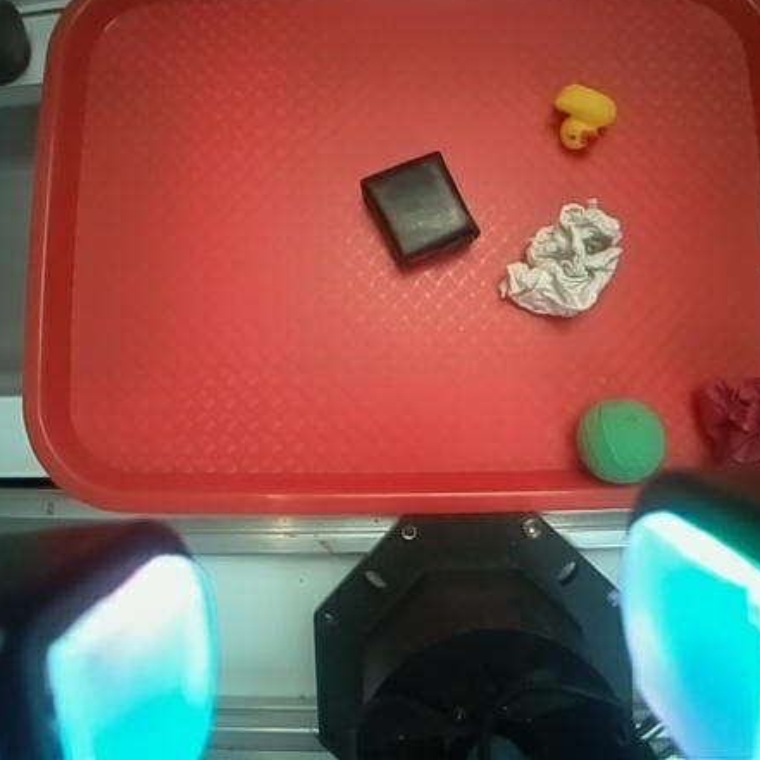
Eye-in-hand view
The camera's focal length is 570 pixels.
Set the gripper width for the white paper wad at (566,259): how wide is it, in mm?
66mm, roughly.

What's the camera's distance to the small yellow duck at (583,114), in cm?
Its depth is about 30.9cm.

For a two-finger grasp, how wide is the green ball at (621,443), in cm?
It's about 4.5cm across.

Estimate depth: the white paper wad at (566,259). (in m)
Roughly 0.308m.

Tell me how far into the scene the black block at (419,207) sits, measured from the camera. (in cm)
I'd say 29.2cm.

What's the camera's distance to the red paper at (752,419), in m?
0.291m or so.

